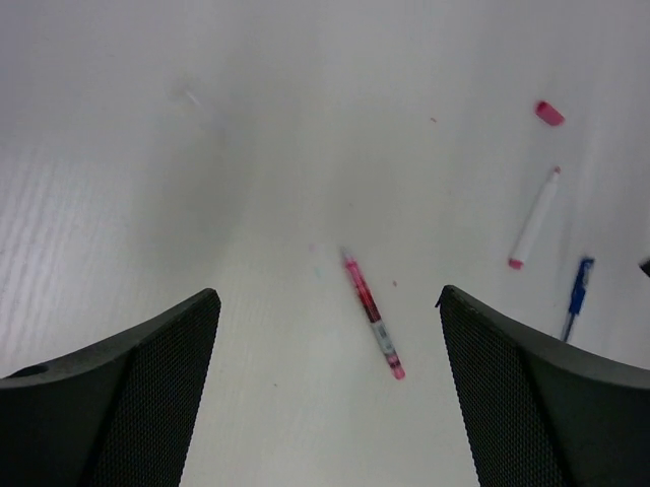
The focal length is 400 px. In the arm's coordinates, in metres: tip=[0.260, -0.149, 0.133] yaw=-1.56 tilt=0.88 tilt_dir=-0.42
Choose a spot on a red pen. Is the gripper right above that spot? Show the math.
Red pen: pixel (367, 299)
Where the gripper would land: (240, 255)
Error right in the image: about 0.097 m
Error up in the image: about -0.040 m
Image right, in the arm's axes = (cos(yaw), sin(yaw)) = (cos(-1.56), sin(-1.56)) = (0.011, -1.000)
Image up, in the arm's axes = (-sin(yaw), cos(yaw)) = (1.000, 0.011)
Move = error right * image right + error up * image up = 0.097 * (0.011, -1.000) + (-0.040) * (1.000, 0.011) = (-0.039, -0.097) m
New position = tip + move = (0.260, -0.149) + (-0.039, -0.097) = (0.221, -0.246) m
Distance to move = sqrt((-0.039)^2 + (-0.097)^2) = 0.105 m
Lined up (within 0.02 m)? 0.105 >= 0.02, so no
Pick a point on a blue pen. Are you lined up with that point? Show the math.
Blue pen: pixel (585, 268)
Where the gripper would land: (240, 255)
Error right in the image: about 0.376 m
Error up in the image: about -0.037 m
Image right, in the arm's axes = (cos(yaw), sin(yaw)) = (cos(-1.56), sin(-1.56)) = (0.011, -1.000)
Image up, in the arm's axes = (-sin(yaw), cos(yaw)) = (1.000, 0.011)
Move = error right * image right + error up * image up = 0.376 * (0.011, -1.000) + (-0.037) * (1.000, 0.011) = (-0.033, -0.376) m
New position = tip + move = (0.260, -0.149) + (-0.033, -0.376) = (0.227, -0.525) m
Distance to move = sqrt((-0.033)^2 + (-0.376)^2) = 0.377 m
Lined up (within 0.02 m)? 0.377 >= 0.02, so no
